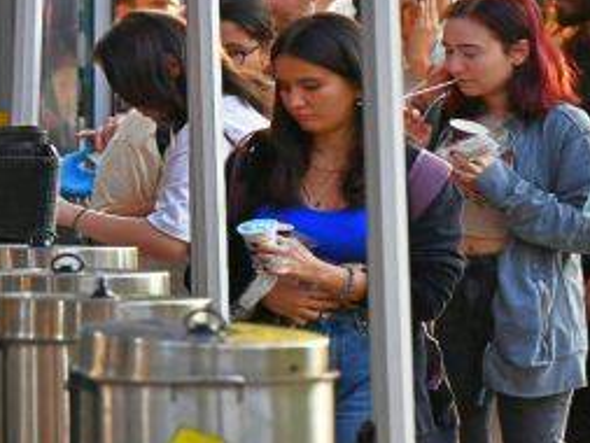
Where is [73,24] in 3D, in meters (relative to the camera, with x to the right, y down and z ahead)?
(-0.77, -0.68, 22.24)

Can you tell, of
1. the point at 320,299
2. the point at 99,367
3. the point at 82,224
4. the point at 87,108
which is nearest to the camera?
the point at 99,367

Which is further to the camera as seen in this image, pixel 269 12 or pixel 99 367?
pixel 269 12

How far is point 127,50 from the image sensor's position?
56.1ft

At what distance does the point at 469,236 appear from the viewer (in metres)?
16.4

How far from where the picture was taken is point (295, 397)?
27.3 feet

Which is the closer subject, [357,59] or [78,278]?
[78,278]

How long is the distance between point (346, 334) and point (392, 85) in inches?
89.1

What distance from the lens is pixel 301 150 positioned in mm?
15033

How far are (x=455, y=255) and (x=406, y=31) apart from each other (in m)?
4.60

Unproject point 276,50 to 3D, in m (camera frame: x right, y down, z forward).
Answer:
(-0.04, -0.40, 15.01)

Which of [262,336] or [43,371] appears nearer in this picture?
[262,336]

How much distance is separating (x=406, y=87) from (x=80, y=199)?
4.84 feet

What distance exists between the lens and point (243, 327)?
879cm

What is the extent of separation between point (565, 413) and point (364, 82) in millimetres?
3692

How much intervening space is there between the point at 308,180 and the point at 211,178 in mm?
282

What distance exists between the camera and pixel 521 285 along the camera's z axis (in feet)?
53.4

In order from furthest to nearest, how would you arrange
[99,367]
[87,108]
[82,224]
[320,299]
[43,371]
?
[87,108] → [82,224] → [320,299] → [43,371] → [99,367]

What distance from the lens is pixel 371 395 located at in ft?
44.0

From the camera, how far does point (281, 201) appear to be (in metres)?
15.1

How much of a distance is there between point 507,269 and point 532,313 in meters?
0.19

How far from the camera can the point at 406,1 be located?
64.2 ft

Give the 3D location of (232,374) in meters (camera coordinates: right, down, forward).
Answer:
(-0.08, 0.20, 8.24)
